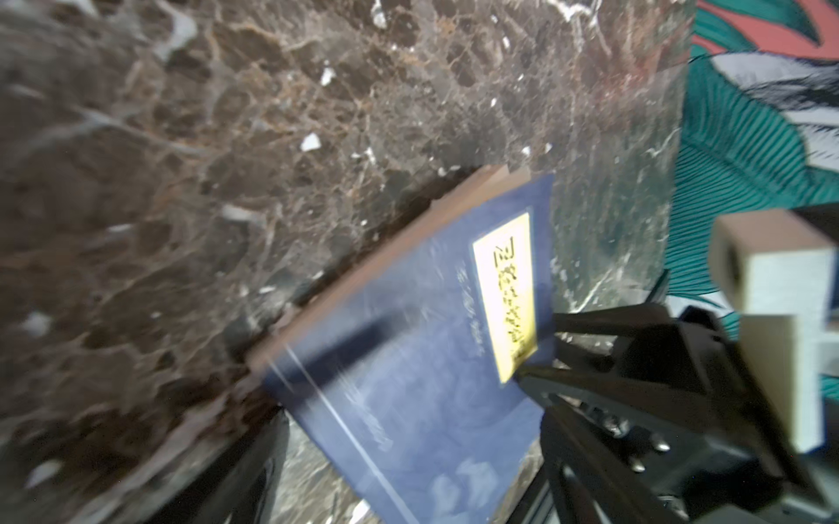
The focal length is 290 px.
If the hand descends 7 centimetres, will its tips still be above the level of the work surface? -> Nope.
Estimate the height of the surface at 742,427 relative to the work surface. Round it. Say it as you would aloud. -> Ten centimetres.
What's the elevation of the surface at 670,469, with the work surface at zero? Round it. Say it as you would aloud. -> Eight centimetres.
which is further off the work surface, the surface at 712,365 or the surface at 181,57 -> The surface at 712,365.
